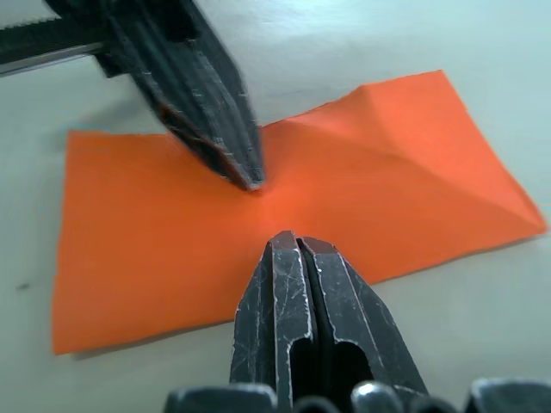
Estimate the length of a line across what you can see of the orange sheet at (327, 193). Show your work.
Actual span ≈ 15.5 cm
Endpoints: (60, 244), (499, 161)
Span in pixels = √((499 − 60)² + (244 − 161)²) = 447 px
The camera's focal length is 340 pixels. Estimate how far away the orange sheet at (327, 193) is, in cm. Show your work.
Distance from the camera = focal length × actual span ÷ span in pixels = 340 × 15.5 ÷ 447 = 11.8 cm
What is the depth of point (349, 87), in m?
0.147
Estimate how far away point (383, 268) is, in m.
0.104
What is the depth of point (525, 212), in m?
0.112
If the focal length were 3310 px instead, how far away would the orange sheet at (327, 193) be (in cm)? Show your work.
Distance from the camera = focal length × actual span ÷ span in pixels = 3310 × 15.5 ÷ 447 = 114.8 cm
